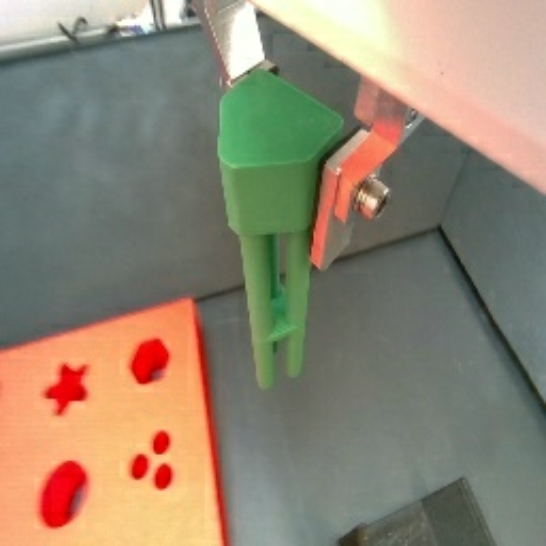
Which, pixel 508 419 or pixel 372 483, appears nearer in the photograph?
pixel 372 483

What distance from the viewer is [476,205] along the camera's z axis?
0.38 metres

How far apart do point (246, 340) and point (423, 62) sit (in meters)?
0.31

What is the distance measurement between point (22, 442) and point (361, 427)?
0.29m

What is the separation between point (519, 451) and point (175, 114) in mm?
412

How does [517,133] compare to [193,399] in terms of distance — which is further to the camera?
[193,399]

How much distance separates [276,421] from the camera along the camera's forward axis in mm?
322

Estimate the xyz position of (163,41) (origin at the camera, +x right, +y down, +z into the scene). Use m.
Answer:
(-0.103, -0.174, 0.329)

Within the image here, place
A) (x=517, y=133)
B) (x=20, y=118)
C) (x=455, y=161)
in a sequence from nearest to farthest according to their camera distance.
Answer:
(x=517, y=133)
(x=20, y=118)
(x=455, y=161)

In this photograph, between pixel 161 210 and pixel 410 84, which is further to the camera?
pixel 161 210

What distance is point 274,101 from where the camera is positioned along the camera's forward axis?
122 mm

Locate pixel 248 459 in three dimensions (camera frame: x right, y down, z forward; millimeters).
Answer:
(-17, 127, 307)

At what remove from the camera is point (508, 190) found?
0.35 meters

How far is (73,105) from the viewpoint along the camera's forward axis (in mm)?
323

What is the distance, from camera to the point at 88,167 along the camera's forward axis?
1.096 feet

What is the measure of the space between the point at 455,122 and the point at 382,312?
0.33 meters

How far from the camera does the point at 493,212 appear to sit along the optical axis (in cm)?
36.6

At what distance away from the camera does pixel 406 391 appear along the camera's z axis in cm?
33.4

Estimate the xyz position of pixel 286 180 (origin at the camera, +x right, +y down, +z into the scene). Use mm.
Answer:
(7, -24, 111)

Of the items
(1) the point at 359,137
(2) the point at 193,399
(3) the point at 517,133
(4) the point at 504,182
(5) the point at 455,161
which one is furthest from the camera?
(5) the point at 455,161

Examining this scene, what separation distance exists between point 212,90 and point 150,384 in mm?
226

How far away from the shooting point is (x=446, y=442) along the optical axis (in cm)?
31.2

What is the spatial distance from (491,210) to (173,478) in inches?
15.01
